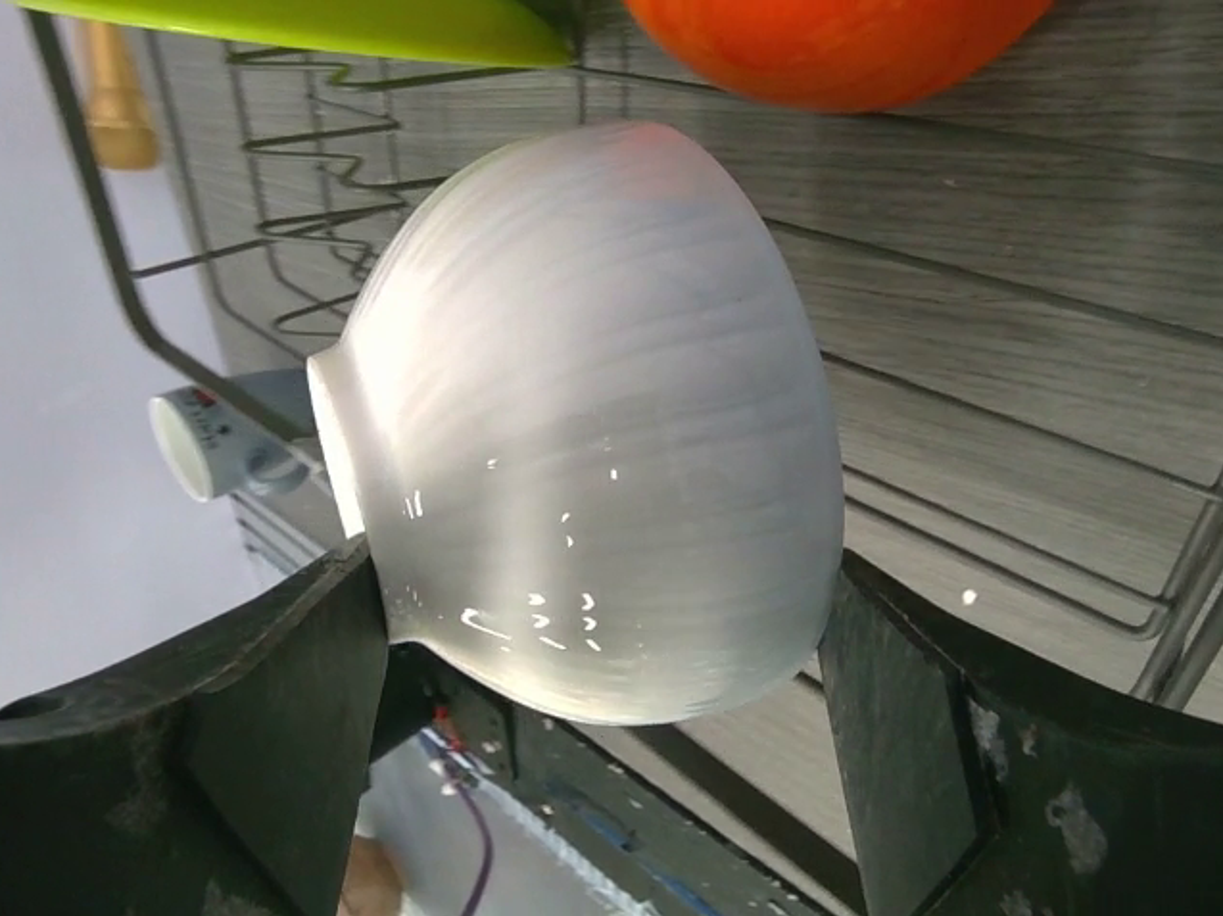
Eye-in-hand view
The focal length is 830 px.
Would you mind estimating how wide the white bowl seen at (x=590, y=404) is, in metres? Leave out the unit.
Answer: 0.078
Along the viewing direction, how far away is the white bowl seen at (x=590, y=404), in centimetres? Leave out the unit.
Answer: 11.3
